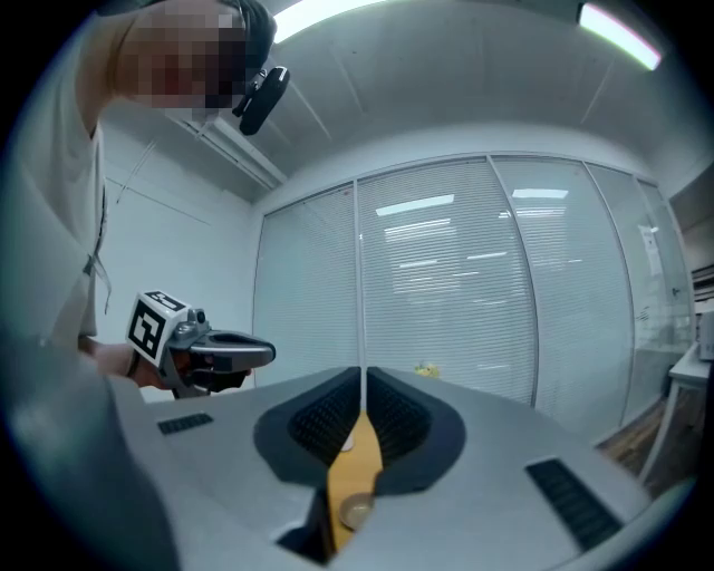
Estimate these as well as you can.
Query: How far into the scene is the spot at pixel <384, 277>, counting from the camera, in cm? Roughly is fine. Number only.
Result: 107
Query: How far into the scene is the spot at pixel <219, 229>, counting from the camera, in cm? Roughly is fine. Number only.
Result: 133
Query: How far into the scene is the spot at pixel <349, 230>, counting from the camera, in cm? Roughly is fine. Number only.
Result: 122
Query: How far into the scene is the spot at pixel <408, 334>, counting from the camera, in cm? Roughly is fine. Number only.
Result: 97
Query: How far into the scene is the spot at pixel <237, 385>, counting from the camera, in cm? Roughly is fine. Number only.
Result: 19
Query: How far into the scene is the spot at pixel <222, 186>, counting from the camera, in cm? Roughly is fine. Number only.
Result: 137
